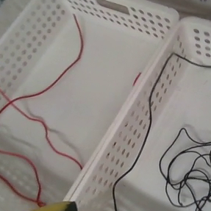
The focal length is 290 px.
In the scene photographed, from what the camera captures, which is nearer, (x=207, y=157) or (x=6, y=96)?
(x=207, y=157)

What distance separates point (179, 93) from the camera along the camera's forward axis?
415 mm

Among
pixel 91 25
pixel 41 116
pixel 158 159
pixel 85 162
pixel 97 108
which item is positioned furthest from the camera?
pixel 91 25

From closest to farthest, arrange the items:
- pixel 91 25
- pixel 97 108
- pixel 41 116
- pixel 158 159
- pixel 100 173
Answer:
pixel 100 173 → pixel 158 159 → pixel 97 108 → pixel 41 116 → pixel 91 25

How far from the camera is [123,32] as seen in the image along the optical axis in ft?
1.631

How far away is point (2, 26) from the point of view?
2.059 ft

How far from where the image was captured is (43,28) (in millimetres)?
529

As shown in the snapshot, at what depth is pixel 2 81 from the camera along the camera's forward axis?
0.508 metres

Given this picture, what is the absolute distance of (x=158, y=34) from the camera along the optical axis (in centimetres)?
44.2

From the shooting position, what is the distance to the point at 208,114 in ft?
1.267

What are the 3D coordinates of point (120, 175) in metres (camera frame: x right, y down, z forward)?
(0.021, 0.094, 0.391)

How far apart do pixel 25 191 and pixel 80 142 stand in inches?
4.23

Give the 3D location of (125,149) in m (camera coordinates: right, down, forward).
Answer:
(0.026, 0.057, 0.375)

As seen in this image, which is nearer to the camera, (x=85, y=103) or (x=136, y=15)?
(x=136, y=15)

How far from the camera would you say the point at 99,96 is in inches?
18.33

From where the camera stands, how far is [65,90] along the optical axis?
497mm

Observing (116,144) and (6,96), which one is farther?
(6,96)

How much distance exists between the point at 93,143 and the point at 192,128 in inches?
5.77

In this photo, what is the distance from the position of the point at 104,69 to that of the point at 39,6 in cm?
15.3

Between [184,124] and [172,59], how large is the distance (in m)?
0.092

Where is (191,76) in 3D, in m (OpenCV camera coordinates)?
(0.128, -0.043, 0.419)

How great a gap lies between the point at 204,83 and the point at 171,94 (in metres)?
0.050

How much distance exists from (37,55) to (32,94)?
2.87 inches
